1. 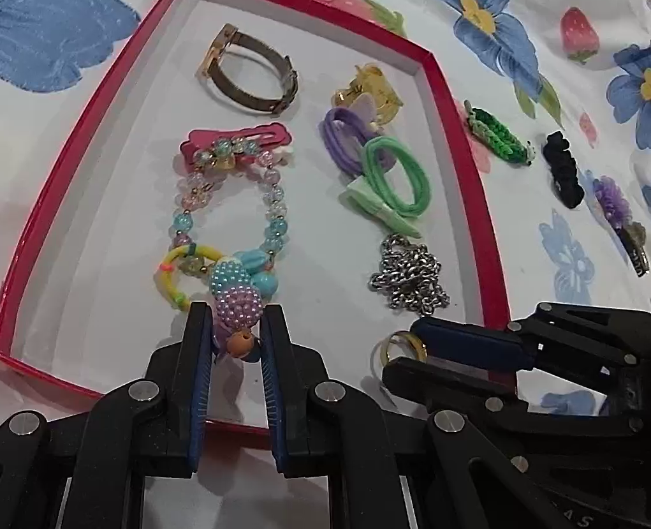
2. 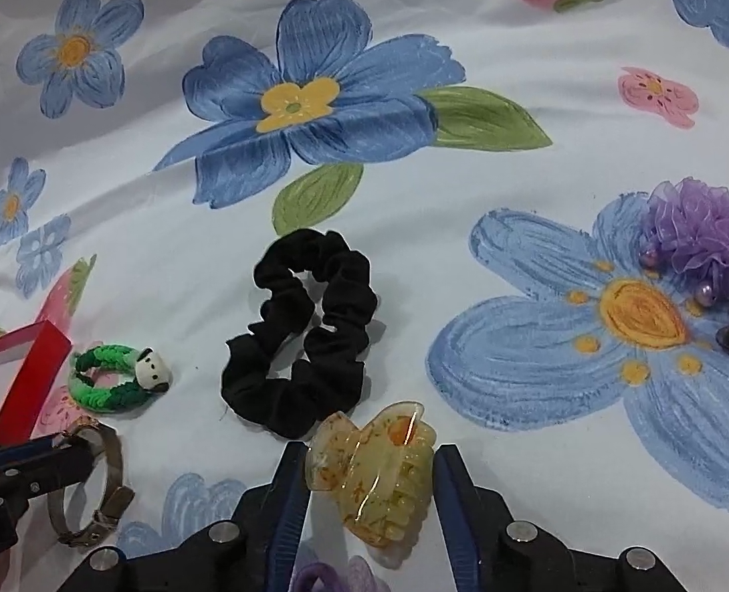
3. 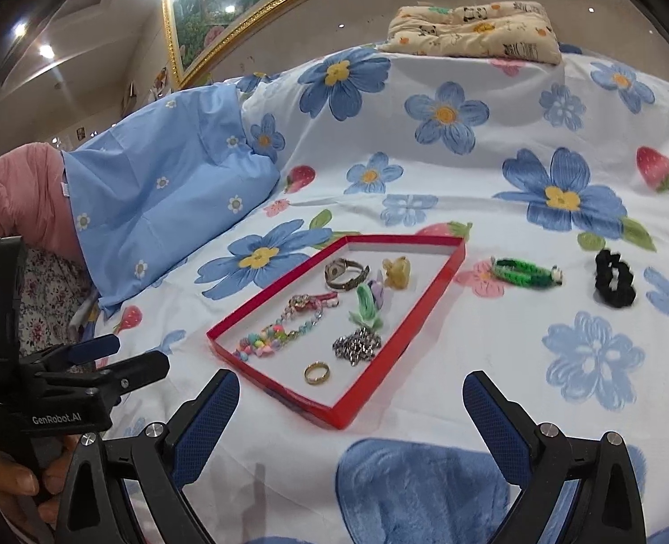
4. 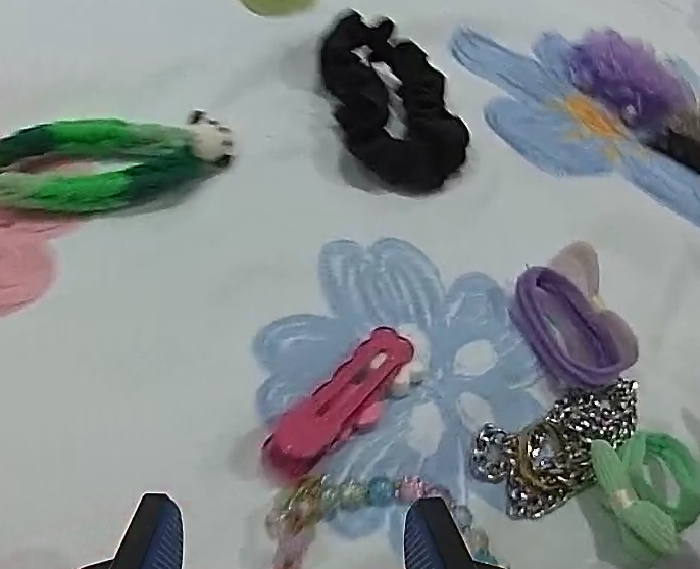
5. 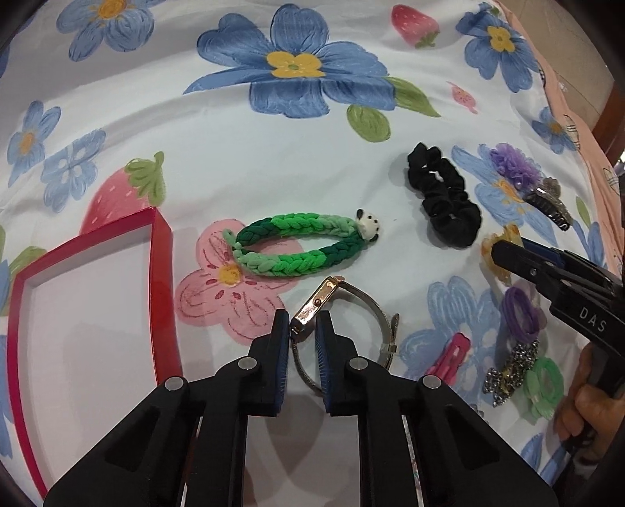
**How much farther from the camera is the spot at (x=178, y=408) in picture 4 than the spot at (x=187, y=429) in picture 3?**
10.3 cm

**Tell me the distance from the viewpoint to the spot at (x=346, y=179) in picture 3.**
65.8 cm

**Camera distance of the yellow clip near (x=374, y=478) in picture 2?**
10.6 cm

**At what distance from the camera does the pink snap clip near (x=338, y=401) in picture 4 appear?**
17.9 cm

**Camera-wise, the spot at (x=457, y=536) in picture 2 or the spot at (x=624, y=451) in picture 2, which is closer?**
The spot at (x=457, y=536) in picture 2

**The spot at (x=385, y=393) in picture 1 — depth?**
16.5 cm

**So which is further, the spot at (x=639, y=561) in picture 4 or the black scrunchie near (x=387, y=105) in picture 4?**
The black scrunchie near (x=387, y=105) in picture 4

